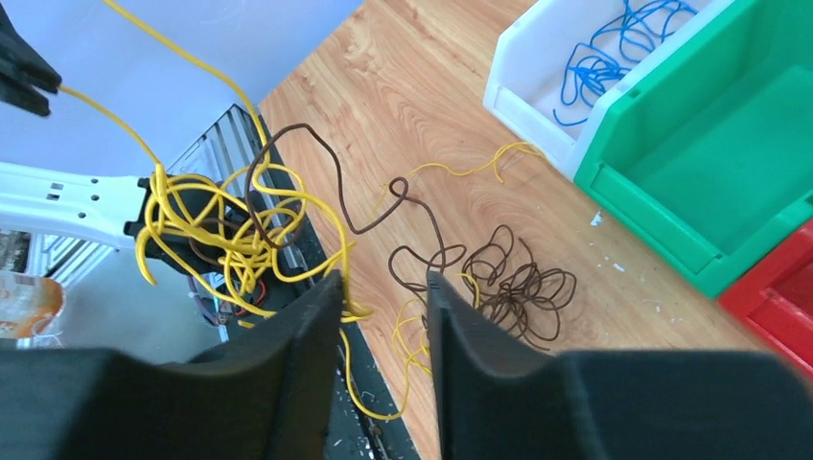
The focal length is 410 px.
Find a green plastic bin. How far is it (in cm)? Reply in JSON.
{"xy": [695, 168], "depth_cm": 30.3}
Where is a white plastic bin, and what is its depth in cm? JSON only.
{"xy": [560, 23], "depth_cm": 35.0}
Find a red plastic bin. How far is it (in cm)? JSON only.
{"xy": [769, 299], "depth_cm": 22.0}
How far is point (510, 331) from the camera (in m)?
0.327
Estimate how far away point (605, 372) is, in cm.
3.3
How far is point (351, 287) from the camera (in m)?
0.422
